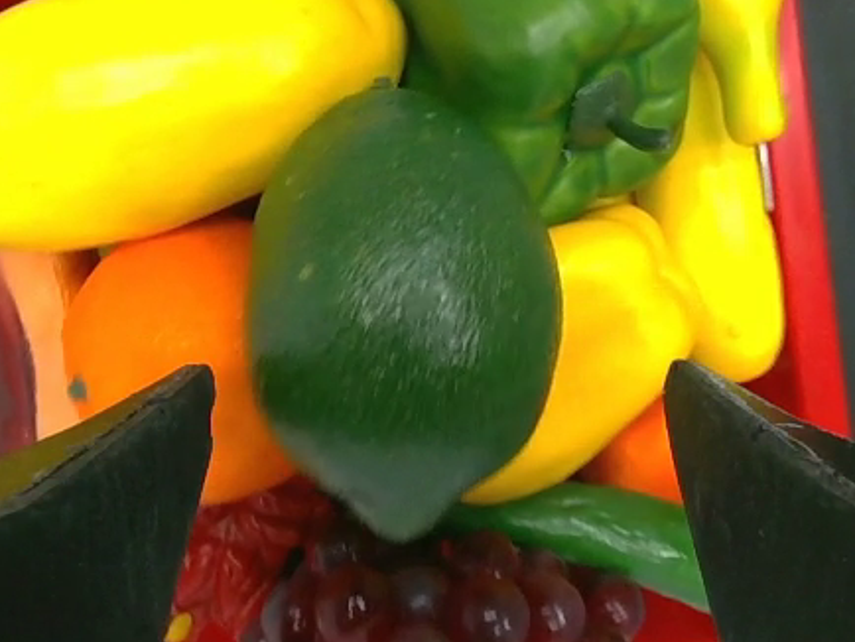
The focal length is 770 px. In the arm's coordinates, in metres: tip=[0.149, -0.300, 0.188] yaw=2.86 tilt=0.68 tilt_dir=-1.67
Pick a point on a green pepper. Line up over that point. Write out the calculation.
Green pepper: pixel (550, 32)
Where the gripper would land: (440, 371)
Offset right in the image ≈ 0.019 m
Offset up in the image ≈ 0.066 m
Image right, in the arm's axes = (cos(yaw), sin(yaw)) = (cos(2.86), sin(2.86)) = (-0.961, 0.278)
Image up, in the arm's axes = (-sin(yaw), cos(yaw)) = (-0.278, -0.961)
Move = offset right × image right + offset up × image up = 0.019 × (-0.961, 0.278) + 0.066 × (-0.278, -0.961) = (-0.037, -0.058) m
New position = tip + move = (0.149, -0.300) + (-0.037, -0.058) = (0.112, -0.358) m
Length of the move = √((-0.037)² + (-0.058)²) = 0.069 m
Already lined up (within 0.02 m)? 0.069 ≥ 0.02, so no
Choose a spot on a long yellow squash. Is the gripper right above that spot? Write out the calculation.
Long yellow squash: pixel (129, 101)
Where the gripper would land: (440, 371)
Offset right in the image ≈ -0.066 m
Offset up in the image ≈ 0.052 m
Image right, in the arm's axes = (cos(yaw), sin(yaw)) = (cos(2.86), sin(2.86)) = (-0.961, 0.278)
Image up, in the arm's axes = (-sin(yaw), cos(yaw)) = (-0.278, -0.961)
Move = offset right × image right + offset up × image up = -0.066 × (-0.961, 0.278) + 0.052 × (-0.278, -0.961) = (0.049, -0.068) m
New position = tip + move = (0.149, -0.300) + (0.049, -0.068) = (0.198, -0.368) m
Length of the move = √(0.049² + (-0.068)²) = 0.084 m
Lined up (within 0.02 m)? 0.084 ≥ 0.02, so no
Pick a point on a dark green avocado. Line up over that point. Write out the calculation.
Dark green avocado: pixel (402, 308)
Where the gripper would land: (440, 371)
Offset right in the image ≈ -0.005 m
Offset up in the image ≈ 0.014 m
Image right, in the arm's axes = (cos(yaw), sin(yaw)) = (cos(2.86), sin(2.86)) = (-0.961, 0.278)
Image up, in the arm's axes = (-sin(yaw), cos(yaw)) = (-0.278, -0.961)
Move = offset right × image right + offset up × image up = -0.005 × (-0.961, 0.278) + 0.014 × (-0.278, -0.961) = (0.001, -0.015) m
New position = tip + move = (0.149, -0.300) + (0.001, -0.015) = (0.150, -0.315) m
Length of the move = √(0.001² + (-0.015)²) = 0.015 m
Already lined up (within 0.02 m)? 0.015 < 0.02, so yes
